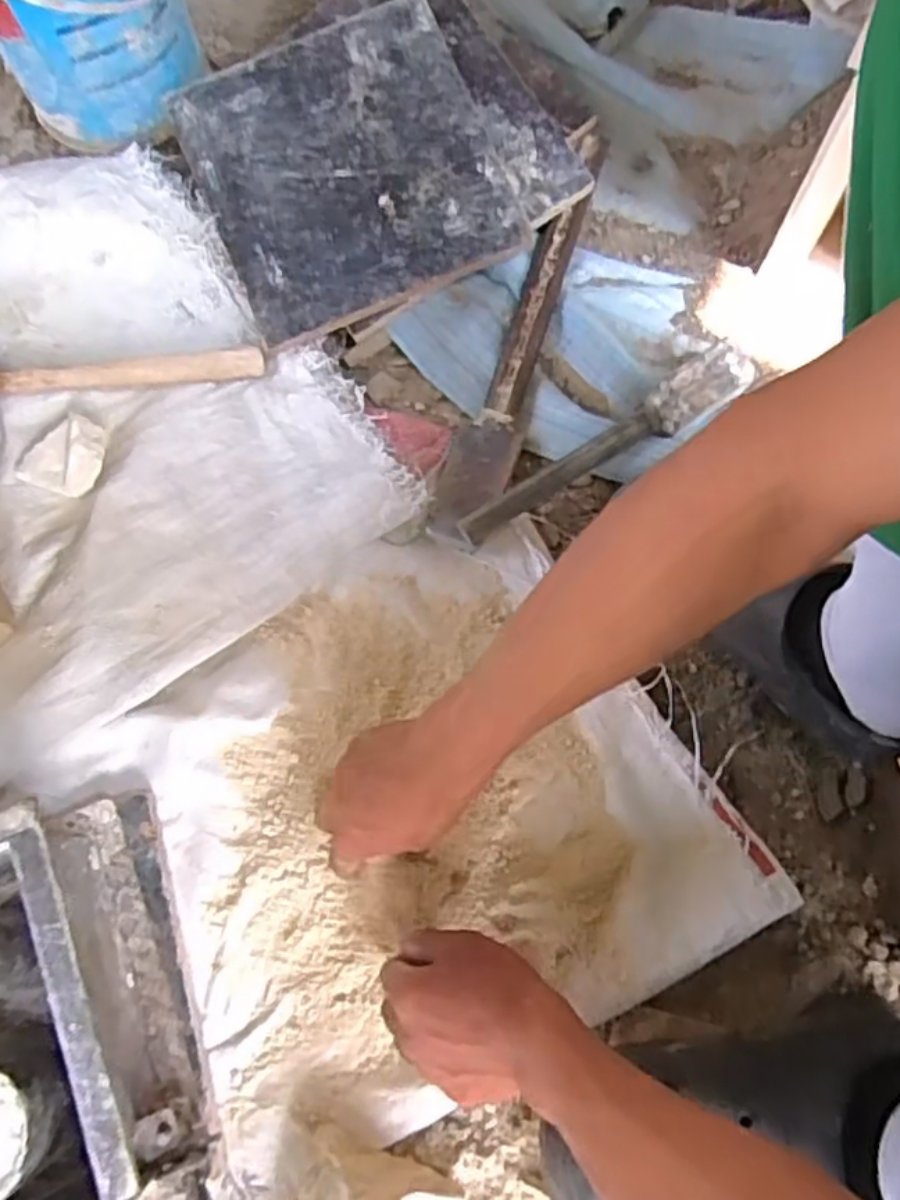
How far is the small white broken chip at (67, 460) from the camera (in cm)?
67.2
